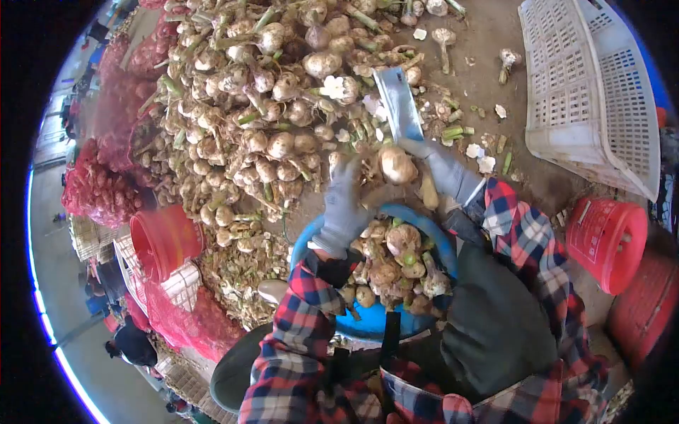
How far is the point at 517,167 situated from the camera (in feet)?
1.45

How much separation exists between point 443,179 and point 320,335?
0.29 m

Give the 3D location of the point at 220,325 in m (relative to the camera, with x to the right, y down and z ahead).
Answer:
(-0.558, 0.450, 0.654)

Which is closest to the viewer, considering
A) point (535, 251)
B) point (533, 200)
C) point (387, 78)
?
point (535, 251)

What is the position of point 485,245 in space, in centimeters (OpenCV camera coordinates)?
(19.3, 5.0, 29.0)

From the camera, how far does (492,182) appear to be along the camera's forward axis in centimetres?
25.6

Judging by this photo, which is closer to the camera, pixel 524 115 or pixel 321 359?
pixel 321 359

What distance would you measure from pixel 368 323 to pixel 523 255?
0.43 m

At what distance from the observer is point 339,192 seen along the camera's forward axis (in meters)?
0.29

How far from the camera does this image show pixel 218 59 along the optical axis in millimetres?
284

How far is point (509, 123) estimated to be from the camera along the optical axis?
0.42m

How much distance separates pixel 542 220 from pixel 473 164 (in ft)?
0.86

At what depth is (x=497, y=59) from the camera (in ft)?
1.22

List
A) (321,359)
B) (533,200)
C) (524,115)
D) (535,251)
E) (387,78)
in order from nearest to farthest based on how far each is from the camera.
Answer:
(535,251) → (321,359) → (387,78) → (524,115) → (533,200)

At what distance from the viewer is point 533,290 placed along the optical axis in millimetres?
181

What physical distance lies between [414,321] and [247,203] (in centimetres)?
59.4

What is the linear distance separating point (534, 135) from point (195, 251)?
1.12 metres

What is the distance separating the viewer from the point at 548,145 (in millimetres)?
316

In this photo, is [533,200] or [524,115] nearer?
[524,115]

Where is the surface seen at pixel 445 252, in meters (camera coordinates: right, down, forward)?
(0.172, 0.079, 0.404)

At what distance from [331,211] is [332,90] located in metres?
0.24

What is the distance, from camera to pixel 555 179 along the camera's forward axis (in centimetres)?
41.5
